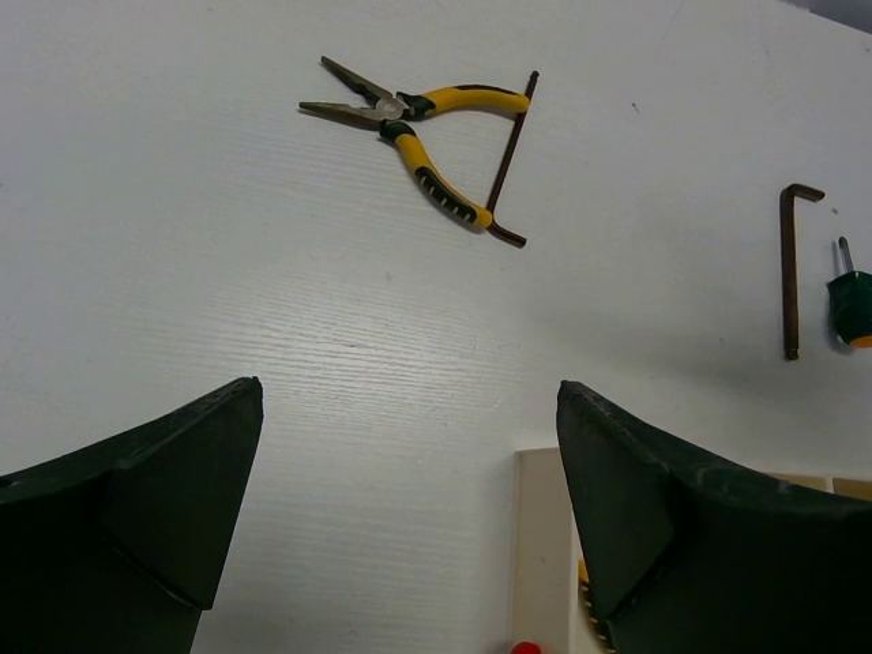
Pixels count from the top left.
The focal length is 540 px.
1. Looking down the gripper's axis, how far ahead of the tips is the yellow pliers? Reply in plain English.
Projected onto the approach axis, the distance from the fingertips to the yellow pliers comes to 10.5in.
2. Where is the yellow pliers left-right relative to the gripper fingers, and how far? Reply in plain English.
The off-center distance of the yellow pliers from the gripper centerline is 0.9in to the left.
